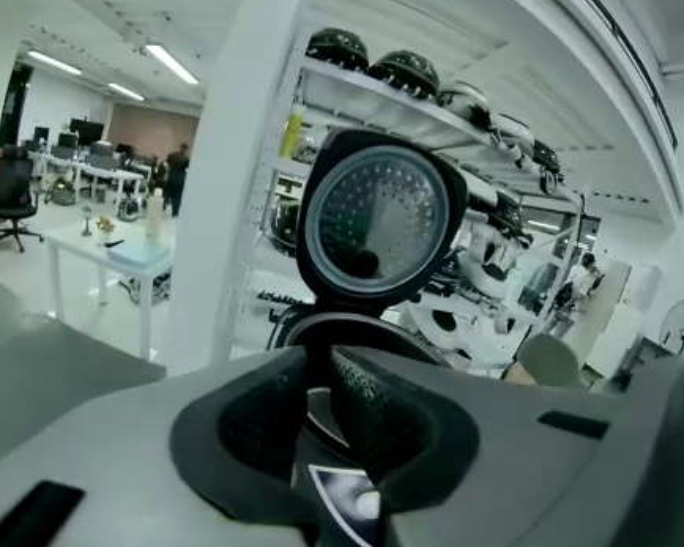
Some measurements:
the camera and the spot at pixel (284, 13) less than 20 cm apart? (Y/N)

N

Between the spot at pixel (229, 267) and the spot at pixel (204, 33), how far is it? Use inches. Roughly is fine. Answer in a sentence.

The distance from the spot at pixel (204, 33) to the spot at pixel (229, 267) is 120 in.

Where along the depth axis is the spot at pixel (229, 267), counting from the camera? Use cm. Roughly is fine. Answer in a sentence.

The camera is separated from the spot at pixel (229, 267) by 88 cm.

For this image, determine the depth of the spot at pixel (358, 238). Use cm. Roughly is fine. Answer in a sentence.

The camera sees the spot at pixel (358, 238) at a depth of 37 cm.

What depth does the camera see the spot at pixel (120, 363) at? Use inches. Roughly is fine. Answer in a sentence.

From the viewpoint of this photo, the spot at pixel (120, 363) is 37 in away.

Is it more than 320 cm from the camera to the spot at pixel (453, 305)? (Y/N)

N

